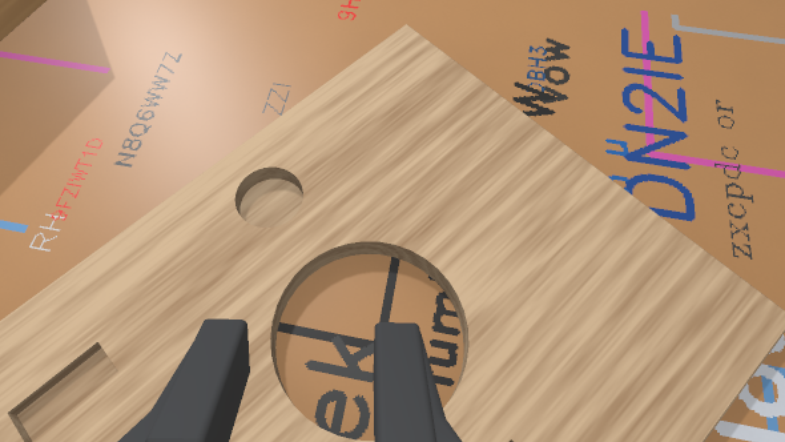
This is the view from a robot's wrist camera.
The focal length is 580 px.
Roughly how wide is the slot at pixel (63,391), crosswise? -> ~1.0 centimetres
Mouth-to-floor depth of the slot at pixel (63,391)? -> ~0.4 centimetres
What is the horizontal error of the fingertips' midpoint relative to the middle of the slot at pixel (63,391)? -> ~6.4 centimetres
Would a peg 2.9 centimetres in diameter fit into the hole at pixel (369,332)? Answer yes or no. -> yes
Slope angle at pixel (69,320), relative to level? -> ~0 deg
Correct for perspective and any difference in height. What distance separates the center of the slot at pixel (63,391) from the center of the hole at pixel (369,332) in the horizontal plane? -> ~7.7 centimetres
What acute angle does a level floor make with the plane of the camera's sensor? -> ~25 deg
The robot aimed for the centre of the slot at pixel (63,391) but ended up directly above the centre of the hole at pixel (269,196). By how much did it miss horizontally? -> ~7.1 centimetres
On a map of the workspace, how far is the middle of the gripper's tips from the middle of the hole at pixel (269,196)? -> ~5.3 centimetres
